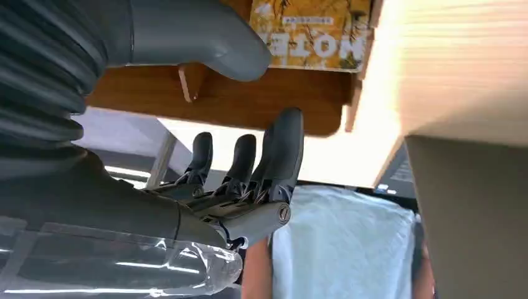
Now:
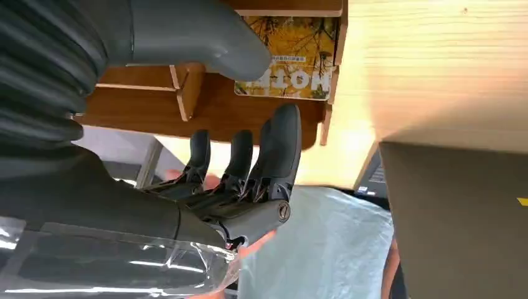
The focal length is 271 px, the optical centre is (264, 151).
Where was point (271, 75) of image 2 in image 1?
[289, 41]
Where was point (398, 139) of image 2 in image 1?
[427, 133]
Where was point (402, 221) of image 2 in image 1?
[433, 222]
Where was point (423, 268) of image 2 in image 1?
[459, 276]
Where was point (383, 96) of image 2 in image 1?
[414, 82]
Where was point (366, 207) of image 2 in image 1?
[382, 205]
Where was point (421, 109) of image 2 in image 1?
[457, 99]
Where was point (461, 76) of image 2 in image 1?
[511, 58]
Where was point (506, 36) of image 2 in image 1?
out of view
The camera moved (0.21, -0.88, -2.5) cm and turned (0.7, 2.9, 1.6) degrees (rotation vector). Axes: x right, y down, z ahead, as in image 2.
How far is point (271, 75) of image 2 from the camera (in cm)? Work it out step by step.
Match in image 1: (289, 41)
Lens distortion: small
With the camera's turn undone = (289, 41) rotated by (-0.7, -2.9, -1.6) degrees = (272, 45)
Shift in y = 45 - 75 = -30 px
Pixels from centre = 45 - 151 = -106 px
Depth = (focal length * move down - pixels from centre * move ahead) / shift = (271 * (-0.88) - (-106) * (-2.5)) / (-30) = (-238.48 - 265) / (-30) = -503.48 / (-30) = 16.8 cm
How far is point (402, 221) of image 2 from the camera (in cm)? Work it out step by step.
Match in image 1: (433, 222)
Lens distortion: small
With the camera's turn undone = (433, 222) rotated by (-0.7, -2.9, -1.6) degrees = (417, 219)
Shift in x = 417 - 402 = 15 px
Pixels from centre = 417 - 264 = 153 px
Depth = (focal length * move right - pixels from centre * move ahead) / shift = (271 * 0.21 - 153 * (-2.5)) / 15 = (56.91 - (-382.5)) / 15 = 439.41 / 15 = 29.3 cm
